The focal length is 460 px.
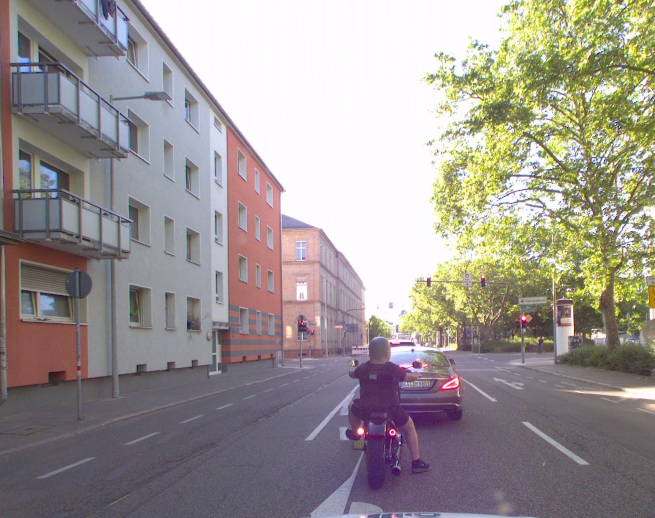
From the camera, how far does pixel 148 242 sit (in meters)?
16.8

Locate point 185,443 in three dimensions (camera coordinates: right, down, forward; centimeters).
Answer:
(-229, 300, 753)

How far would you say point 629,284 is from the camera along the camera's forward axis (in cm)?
2396

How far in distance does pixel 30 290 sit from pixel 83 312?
157cm

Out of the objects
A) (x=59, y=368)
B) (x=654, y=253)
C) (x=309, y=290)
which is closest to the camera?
(x=59, y=368)

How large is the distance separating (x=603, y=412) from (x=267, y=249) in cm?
2383

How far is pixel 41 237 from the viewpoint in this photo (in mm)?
11346

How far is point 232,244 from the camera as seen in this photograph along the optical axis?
24320 millimetres

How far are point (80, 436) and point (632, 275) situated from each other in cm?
2196

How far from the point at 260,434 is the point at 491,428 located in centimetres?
401

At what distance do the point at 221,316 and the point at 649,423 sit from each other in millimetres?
18523

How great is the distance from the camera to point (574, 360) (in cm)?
2186

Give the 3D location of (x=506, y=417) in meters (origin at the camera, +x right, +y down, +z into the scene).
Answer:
(3.51, 3.03, 8.18)

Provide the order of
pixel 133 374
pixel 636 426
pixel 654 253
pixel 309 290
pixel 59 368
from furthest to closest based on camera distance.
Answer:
pixel 309 290 → pixel 654 253 → pixel 133 374 → pixel 59 368 → pixel 636 426

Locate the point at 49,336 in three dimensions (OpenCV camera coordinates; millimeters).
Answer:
(-6558, 1951, 12004)

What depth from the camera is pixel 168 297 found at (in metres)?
18.1

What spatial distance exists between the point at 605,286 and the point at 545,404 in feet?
40.3

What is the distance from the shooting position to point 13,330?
36.2ft

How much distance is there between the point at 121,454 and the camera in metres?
7.01

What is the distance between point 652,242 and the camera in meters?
20.9

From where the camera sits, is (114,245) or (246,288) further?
(246,288)

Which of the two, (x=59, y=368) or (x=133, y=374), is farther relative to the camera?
(x=133, y=374)

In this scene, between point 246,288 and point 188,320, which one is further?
point 246,288
